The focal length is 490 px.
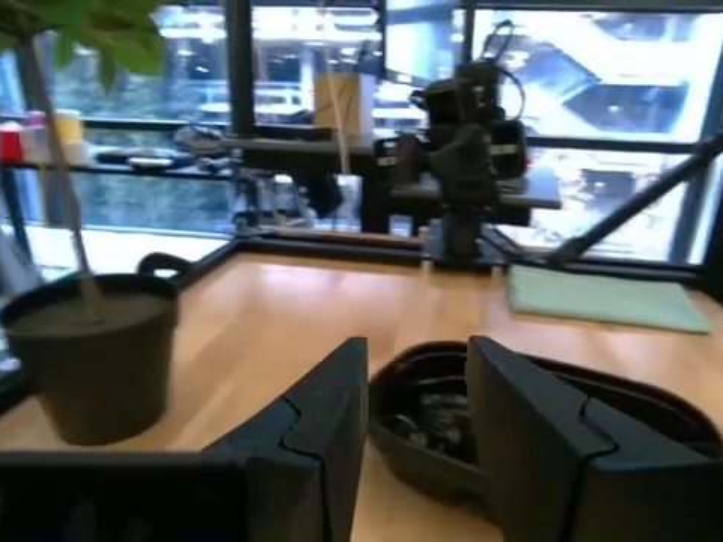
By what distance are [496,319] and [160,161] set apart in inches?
78.57

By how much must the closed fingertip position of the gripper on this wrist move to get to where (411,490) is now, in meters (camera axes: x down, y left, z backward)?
(0.126, -0.021, -0.213)

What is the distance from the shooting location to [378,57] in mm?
975

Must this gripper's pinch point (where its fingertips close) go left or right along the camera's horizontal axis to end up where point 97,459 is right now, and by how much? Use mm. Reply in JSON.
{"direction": "left", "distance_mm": 32}

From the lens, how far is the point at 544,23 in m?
2.65

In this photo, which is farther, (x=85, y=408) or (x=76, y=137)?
(x=76, y=137)

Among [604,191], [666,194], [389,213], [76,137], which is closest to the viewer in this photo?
[666,194]

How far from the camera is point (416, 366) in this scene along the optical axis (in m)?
0.40

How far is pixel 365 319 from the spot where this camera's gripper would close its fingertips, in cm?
46.6

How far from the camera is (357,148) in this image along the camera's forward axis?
1.12 m

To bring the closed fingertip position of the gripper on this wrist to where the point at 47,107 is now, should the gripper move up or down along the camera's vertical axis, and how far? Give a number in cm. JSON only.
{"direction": "up", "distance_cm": 12.4}

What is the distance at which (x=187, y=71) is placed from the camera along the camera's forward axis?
2.92m

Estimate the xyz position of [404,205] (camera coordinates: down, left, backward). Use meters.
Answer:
(-0.152, -0.101, -1.136)

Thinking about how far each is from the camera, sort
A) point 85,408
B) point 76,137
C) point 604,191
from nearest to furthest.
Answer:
point 85,408 → point 76,137 → point 604,191

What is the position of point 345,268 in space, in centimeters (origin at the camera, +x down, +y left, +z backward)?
(-0.3, 2.3, -74.4)

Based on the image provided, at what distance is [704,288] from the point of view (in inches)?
26.83

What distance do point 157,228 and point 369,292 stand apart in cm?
299.2

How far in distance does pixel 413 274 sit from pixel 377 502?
439 millimetres

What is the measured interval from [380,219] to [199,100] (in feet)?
7.40

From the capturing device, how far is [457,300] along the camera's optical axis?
637mm

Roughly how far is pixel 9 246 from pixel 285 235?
1.35 meters

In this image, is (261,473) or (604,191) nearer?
(261,473)

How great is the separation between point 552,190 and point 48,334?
94.5 cm

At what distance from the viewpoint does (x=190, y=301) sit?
1.987 feet

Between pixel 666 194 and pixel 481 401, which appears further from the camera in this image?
pixel 666 194

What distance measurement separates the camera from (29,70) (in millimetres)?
294

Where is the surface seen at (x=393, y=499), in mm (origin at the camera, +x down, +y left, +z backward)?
(149, -21, -315)
